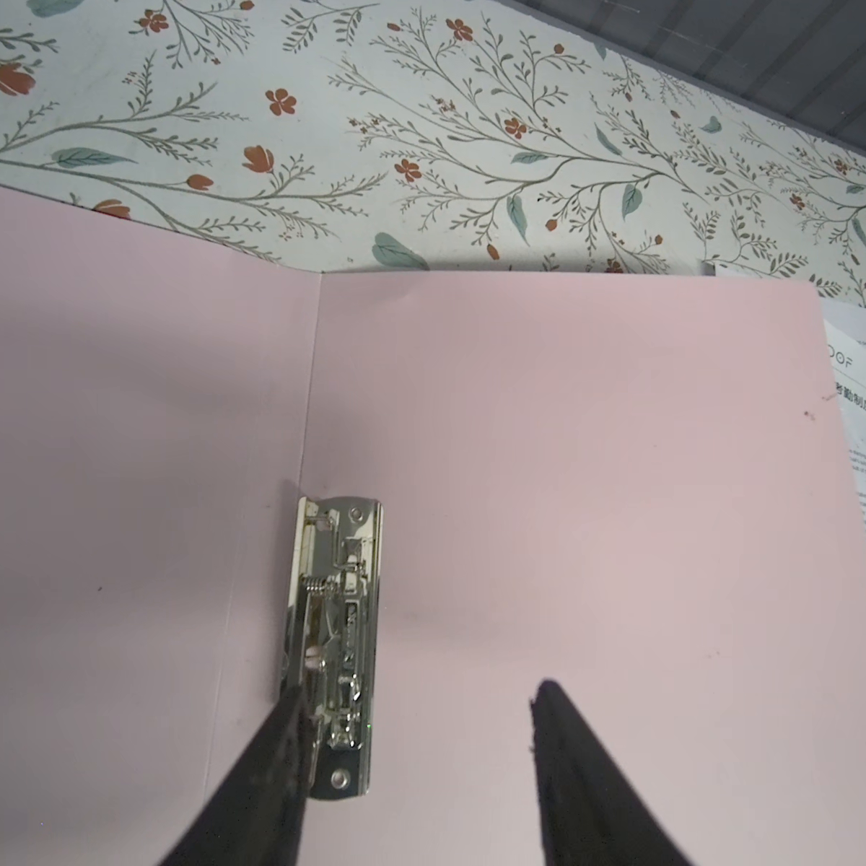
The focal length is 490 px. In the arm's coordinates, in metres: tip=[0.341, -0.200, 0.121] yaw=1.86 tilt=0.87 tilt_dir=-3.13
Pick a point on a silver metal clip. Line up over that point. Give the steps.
Silver metal clip: pixel (330, 615)
Where the gripper would land: (336, 676)
Offset right in the picture ≈ -0.004 m
Offset up in the picture ≈ 0.019 m
Picture right, in the arm's axes = (cos(yaw), sin(yaw)) = (cos(1.86), sin(1.86)) = (-0.285, 0.958)
Picture up, in the arm's axes = (-sin(yaw), cos(yaw)) = (-0.958, -0.285)
Move = offset right * picture right + offset up * picture up = -0.004 * (-0.285, 0.958) + 0.019 * (-0.958, -0.285) = (-0.017, -0.009) m
Target = tip + move = (0.341, -0.200) + (-0.017, -0.009) = (0.324, -0.209) m
Distance to move = sqrt((-0.017)^2 + (-0.009)^2) = 0.019 m
Lined up to begin with (within 0.02 m)? 0.019 < 0.02, so yes
